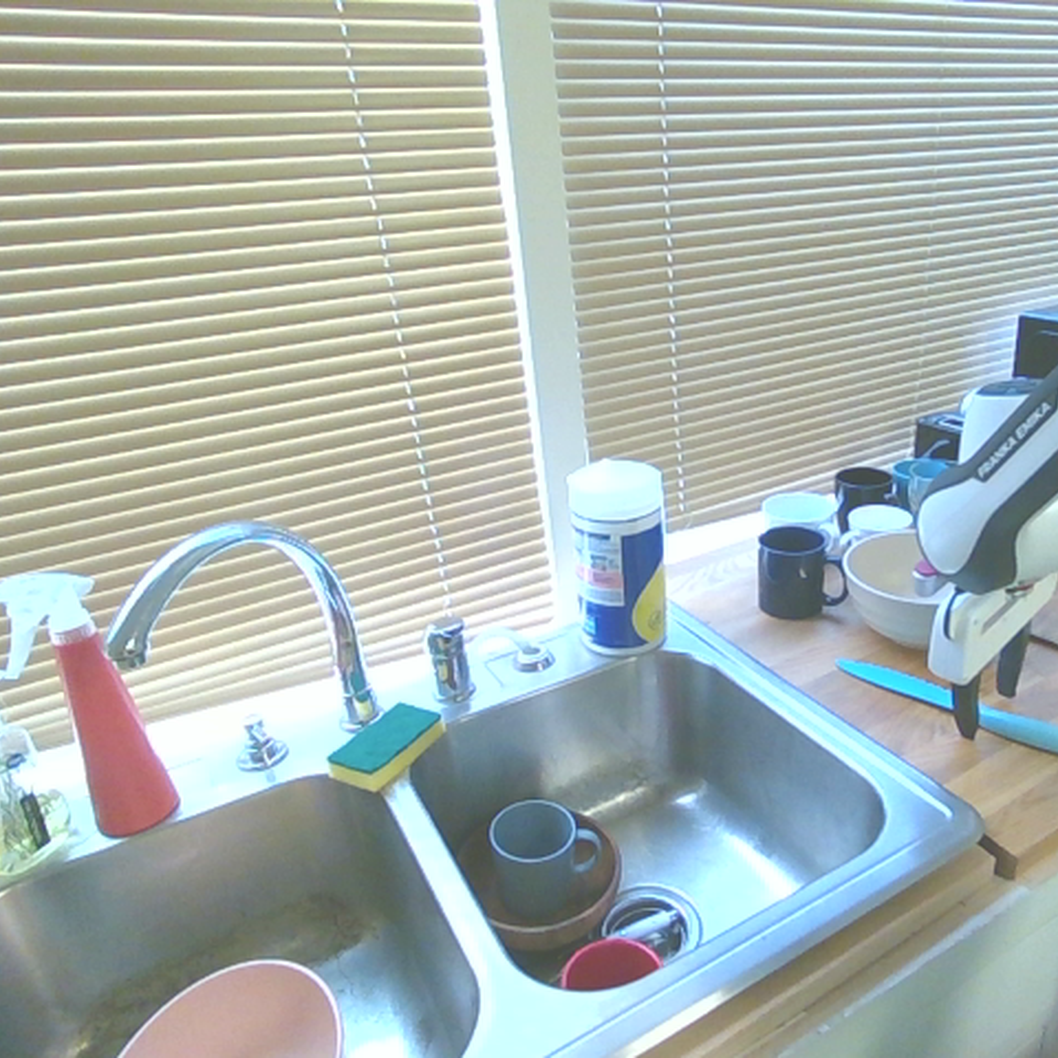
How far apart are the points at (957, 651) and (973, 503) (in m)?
0.189
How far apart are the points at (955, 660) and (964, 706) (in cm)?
9.4
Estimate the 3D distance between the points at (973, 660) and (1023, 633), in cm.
12.9
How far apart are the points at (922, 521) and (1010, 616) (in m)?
0.209
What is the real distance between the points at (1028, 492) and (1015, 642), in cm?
35.3
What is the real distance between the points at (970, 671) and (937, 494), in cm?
20.7
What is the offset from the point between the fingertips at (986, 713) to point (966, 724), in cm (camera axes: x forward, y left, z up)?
-4.1, 3.5, -0.2
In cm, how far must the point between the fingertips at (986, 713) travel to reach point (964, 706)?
7.0
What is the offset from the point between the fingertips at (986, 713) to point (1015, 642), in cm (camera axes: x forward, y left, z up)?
-0.9, -2.6, 7.3
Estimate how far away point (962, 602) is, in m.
0.767
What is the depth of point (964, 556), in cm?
64.3
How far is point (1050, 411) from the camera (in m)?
0.551
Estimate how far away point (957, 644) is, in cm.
76.3
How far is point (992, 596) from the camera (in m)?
0.778
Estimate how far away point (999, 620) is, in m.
0.802
